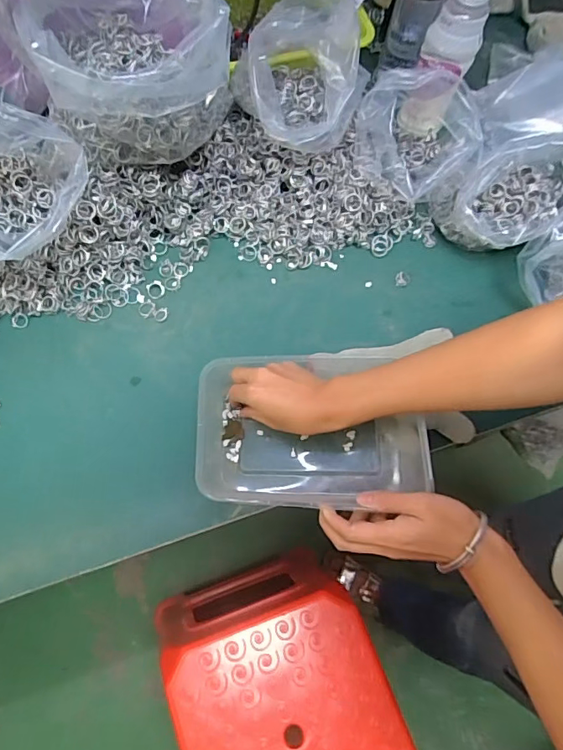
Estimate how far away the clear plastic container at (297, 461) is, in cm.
49.3
